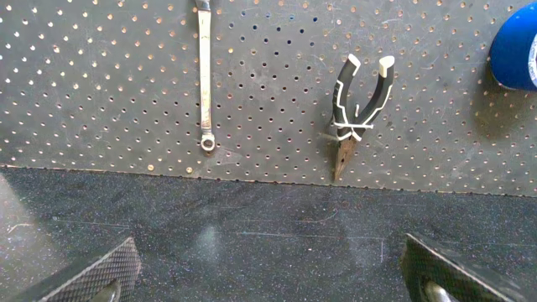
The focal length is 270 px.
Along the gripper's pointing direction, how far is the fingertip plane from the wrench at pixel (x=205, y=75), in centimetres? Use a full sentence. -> The fingertips would draw level with the wrench at pixel (x=205, y=75) after a forward move of 24.3 cm.
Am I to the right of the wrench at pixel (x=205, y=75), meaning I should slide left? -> Yes.
